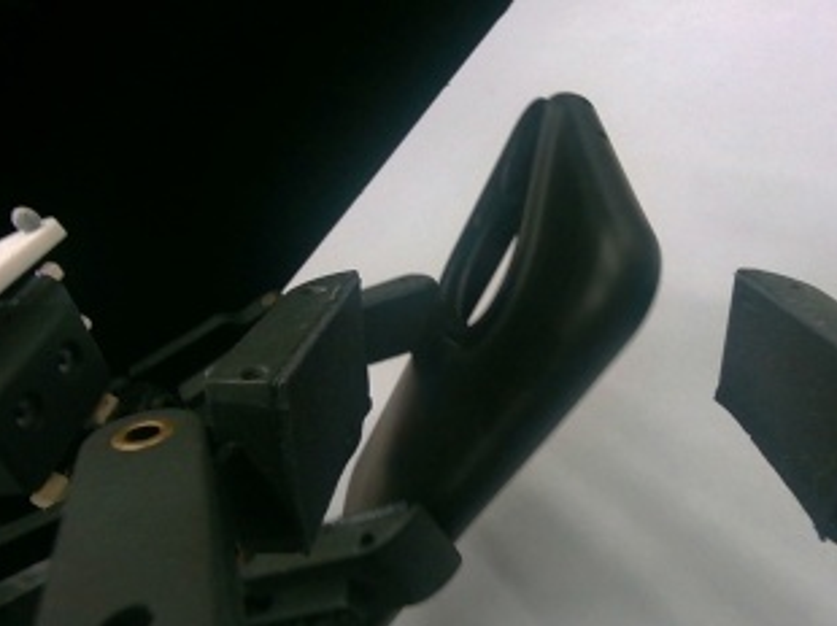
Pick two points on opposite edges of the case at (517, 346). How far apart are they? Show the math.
True span ≈ 8.1 cm
Opposite edges: (434, 518), (613, 152)
Apparent span = √((613 − 434)² + (518 − 152)²) = 407 px
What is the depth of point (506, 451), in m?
0.108
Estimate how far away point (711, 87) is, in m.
0.316
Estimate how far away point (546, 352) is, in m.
0.101
